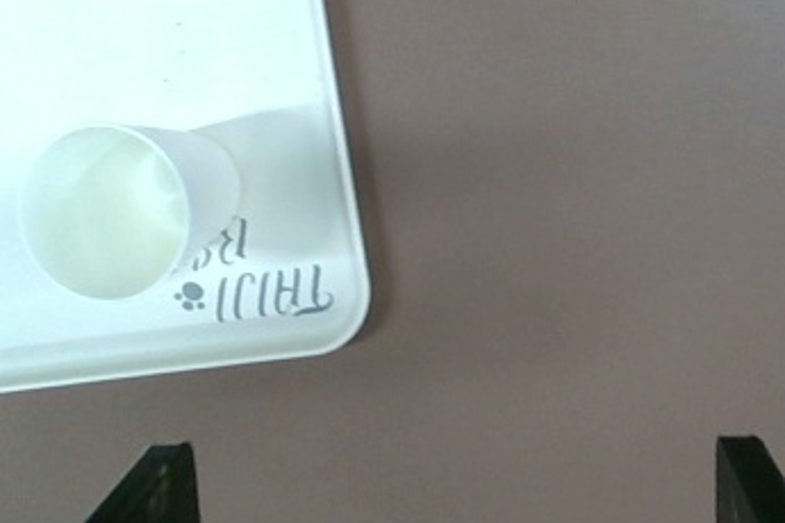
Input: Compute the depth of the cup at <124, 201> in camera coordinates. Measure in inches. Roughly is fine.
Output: 18 inches.
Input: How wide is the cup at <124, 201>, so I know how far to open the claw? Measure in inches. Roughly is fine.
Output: 4 inches.
